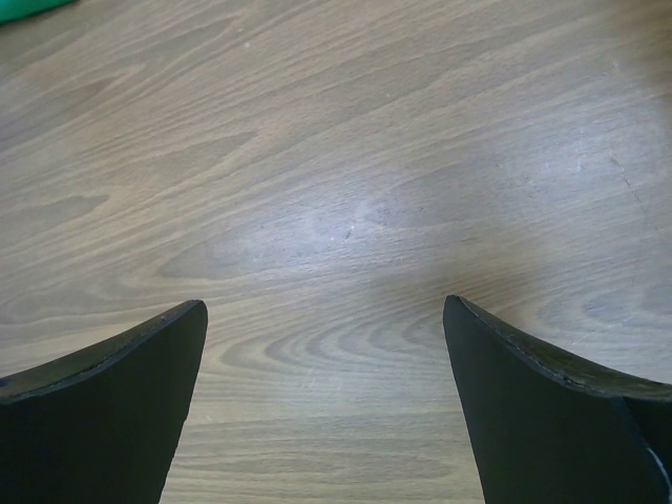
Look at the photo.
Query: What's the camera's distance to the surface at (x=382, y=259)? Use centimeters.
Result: Looks like 23.0 centimeters.
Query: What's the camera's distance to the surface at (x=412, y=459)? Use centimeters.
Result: Looks like 23.1 centimeters.
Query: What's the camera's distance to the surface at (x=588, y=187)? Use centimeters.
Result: Looks like 19.0 centimeters.
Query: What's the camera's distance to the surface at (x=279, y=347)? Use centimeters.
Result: Looks like 25.8 centimeters.
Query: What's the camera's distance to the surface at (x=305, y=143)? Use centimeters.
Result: Looks like 24.3 centimeters.
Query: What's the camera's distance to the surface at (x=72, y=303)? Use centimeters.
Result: Looks like 32.7 centimeters.
